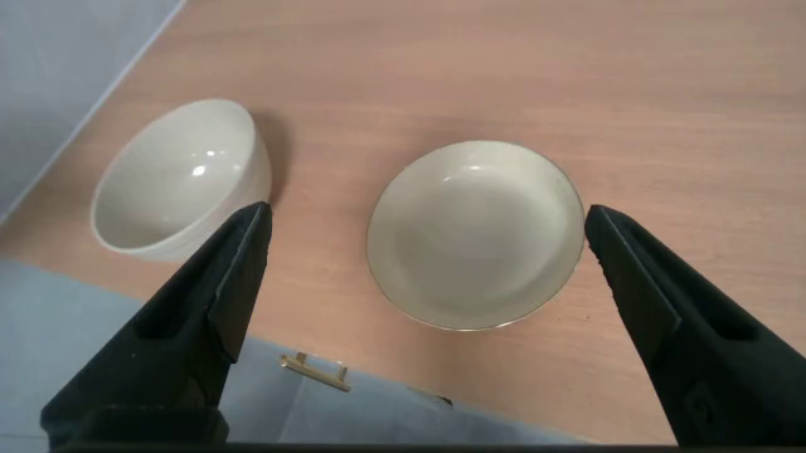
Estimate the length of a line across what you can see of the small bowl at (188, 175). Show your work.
Actual span ≈ 14.6 cm
Edge pixels: (100, 241), (255, 126)
Span in the image = √((255 − 100)² + (241 − 126)²) = 193 px
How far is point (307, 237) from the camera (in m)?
0.345
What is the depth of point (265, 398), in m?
0.970
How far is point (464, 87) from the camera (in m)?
0.405
